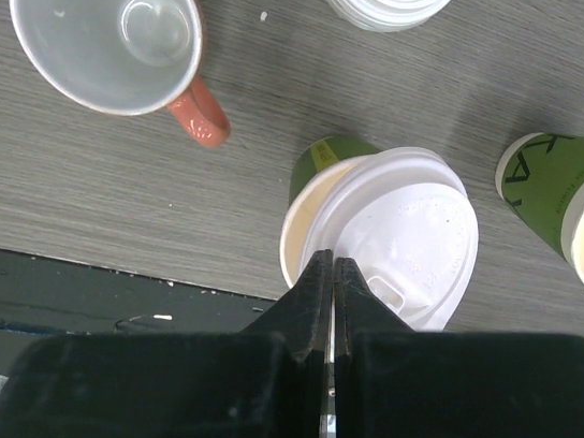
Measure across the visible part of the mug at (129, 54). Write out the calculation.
True span ≈ 6.6 cm
Edges: (27, 54), (202, 54)
Span in pixels = 202 - 27 = 175 px
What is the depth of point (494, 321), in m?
0.37
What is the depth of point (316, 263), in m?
0.13
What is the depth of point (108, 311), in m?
0.30
